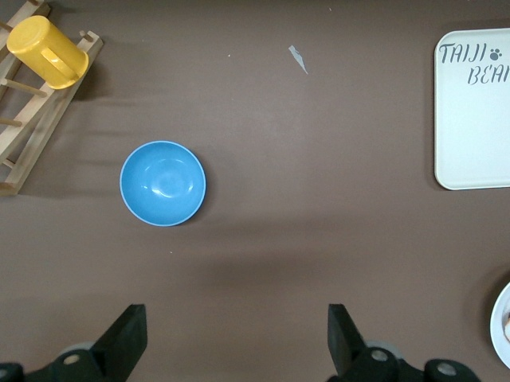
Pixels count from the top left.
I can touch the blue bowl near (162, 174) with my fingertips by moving 15.0 cm left, 6.4 cm up and 35.7 cm forward.
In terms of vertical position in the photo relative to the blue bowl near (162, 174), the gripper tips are further down.
